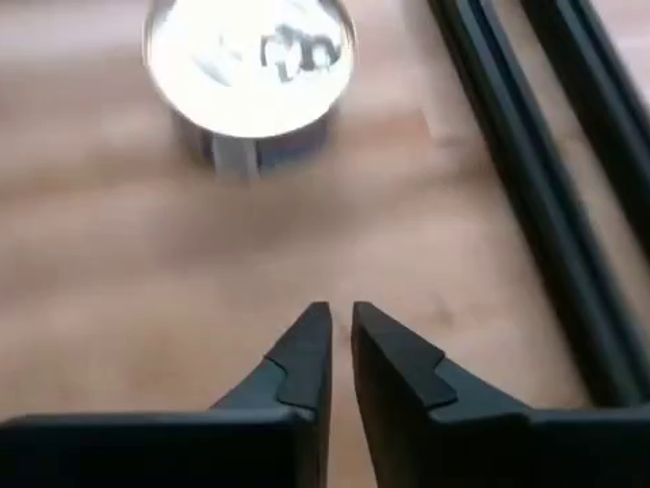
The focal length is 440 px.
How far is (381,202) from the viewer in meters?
0.214

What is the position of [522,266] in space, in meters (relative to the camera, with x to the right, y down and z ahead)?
(0.093, 0.011, 0.213)

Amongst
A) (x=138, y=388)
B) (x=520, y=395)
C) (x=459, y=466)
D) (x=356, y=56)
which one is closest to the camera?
(x=459, y=466)

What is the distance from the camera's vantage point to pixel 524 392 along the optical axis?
0.194 meters

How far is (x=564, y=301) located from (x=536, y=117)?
0.294ft

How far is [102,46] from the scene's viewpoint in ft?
0.721

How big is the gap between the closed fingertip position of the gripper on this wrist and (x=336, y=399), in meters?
0.087

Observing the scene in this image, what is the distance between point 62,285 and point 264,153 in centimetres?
10.4

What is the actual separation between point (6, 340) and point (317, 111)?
15.5 cm

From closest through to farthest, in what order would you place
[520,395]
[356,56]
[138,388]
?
[138,388], [520,395], [356,56]

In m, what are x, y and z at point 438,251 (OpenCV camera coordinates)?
(0.053, 0.004, 0.210)

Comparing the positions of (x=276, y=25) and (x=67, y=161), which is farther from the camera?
(x=67, y=161)

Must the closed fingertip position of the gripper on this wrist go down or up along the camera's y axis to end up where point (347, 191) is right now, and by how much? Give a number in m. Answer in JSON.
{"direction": "up", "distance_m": 0.044}

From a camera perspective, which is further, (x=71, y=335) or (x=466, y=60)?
(x=466, y=60)

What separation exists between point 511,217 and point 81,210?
20.3 centimetres

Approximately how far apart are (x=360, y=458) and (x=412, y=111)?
0.551ft

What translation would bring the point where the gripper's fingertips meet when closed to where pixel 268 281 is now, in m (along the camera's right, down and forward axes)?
(-0.030, -0.002, 0.085)

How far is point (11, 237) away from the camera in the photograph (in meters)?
0.184

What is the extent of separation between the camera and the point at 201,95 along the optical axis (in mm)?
165

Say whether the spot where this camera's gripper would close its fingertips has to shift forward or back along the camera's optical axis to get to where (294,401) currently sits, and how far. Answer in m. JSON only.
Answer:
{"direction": "back", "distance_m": 0.049}

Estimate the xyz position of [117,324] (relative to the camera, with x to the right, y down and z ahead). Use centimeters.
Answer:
(-8.6, 3.3, 17.8)

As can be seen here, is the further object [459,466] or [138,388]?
[138,388]

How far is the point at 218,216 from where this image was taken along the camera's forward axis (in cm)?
20.1

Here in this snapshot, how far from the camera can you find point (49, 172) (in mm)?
196

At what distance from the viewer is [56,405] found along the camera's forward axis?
0.167m

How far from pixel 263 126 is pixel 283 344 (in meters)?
0.108

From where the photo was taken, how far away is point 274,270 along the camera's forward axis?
0.196 metres
